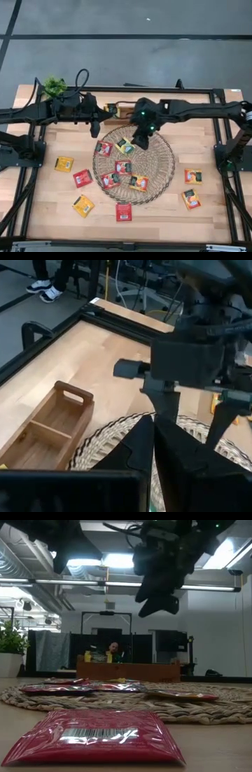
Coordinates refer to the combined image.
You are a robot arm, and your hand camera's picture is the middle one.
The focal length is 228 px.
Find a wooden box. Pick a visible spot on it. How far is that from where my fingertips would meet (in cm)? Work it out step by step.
Where the fingertips would meet: pixel (147, 427), depth ≈ 11.0 cm
Wooden box: pixel (48, 431), depth ≈ 34.3 cm
Forward = object depth - fingertip depth = 34.3 - 11.0 = 23.3 cm
Right of the fingertips ≈ -12.9 cm
Down from the fingertips ≈ 4.7 cm
Total distance = √(forward² + right² + down²) = √(23.3² + (-12.9)² + 4.7²) = 27.0 cm
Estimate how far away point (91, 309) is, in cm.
68.6
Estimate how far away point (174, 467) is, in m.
0.065
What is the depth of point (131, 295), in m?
2.643
